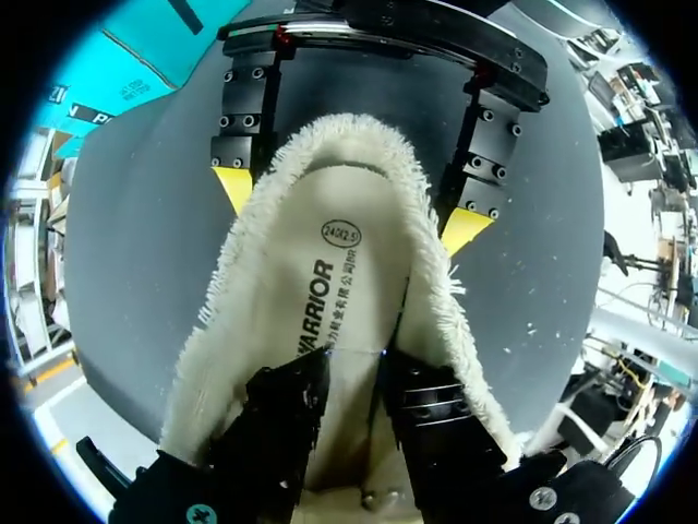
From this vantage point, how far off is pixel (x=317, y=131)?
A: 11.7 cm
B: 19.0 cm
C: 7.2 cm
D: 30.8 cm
C
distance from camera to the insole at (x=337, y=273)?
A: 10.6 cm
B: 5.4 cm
A
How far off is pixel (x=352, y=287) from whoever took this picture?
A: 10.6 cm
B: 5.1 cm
A
